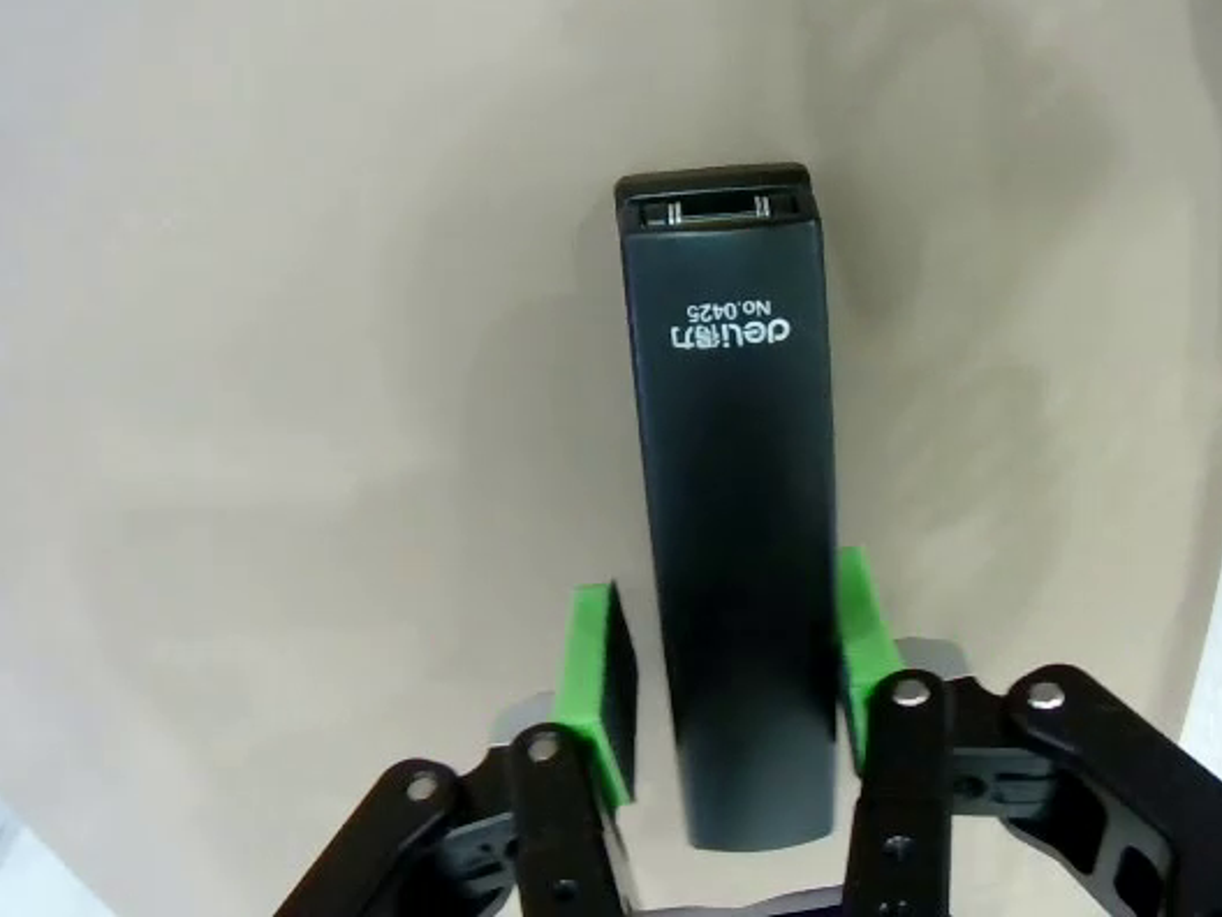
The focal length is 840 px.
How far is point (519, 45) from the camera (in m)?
0.137
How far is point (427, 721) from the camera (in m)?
0.195
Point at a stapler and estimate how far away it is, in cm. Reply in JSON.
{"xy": [730, 478], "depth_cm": 13.0}
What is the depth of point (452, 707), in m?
0.194
